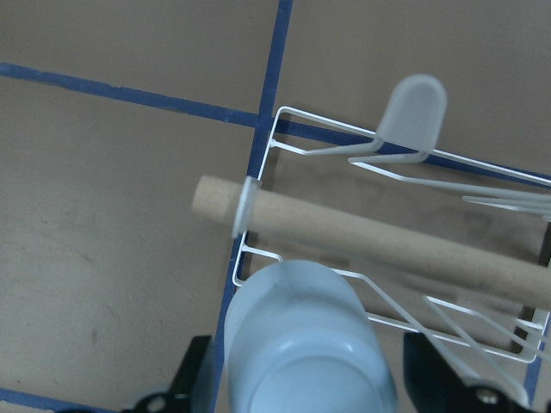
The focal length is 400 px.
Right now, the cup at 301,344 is 20 mm from the gripper tips.
